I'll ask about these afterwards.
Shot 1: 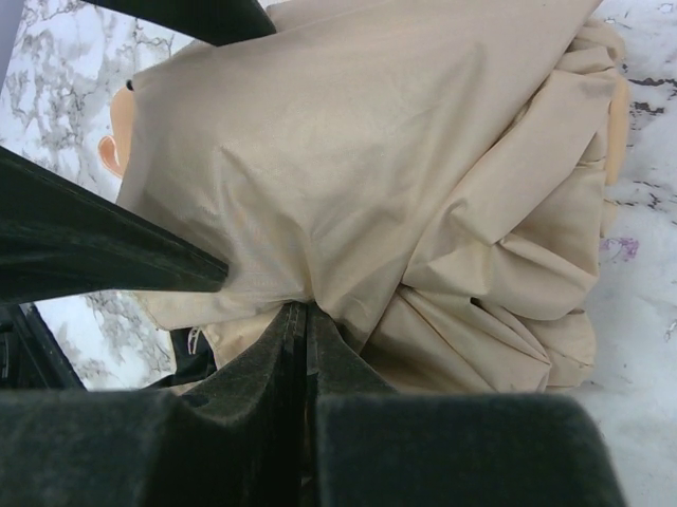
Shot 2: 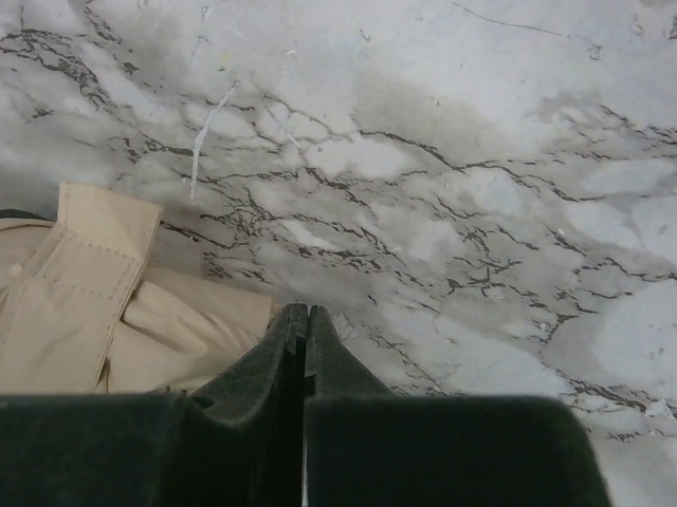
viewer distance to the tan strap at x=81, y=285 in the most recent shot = 12.5 cm
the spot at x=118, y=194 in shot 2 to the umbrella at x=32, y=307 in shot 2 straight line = 3.8 cm
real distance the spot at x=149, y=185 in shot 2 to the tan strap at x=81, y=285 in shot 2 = 4.9 cm
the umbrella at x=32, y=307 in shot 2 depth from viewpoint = 12.0 cm
